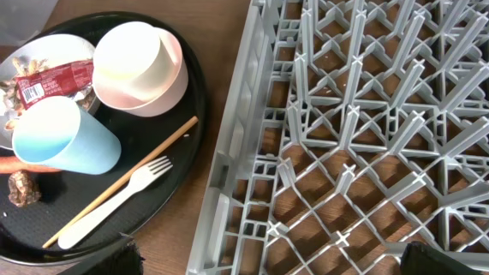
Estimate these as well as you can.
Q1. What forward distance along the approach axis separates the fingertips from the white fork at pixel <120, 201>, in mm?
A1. 206 millimetres

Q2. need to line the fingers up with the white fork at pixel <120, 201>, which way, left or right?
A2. left

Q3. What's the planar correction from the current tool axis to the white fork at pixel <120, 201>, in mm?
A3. 184 millimetres to the left; 122 millimetres down

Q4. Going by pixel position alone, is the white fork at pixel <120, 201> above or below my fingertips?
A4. above

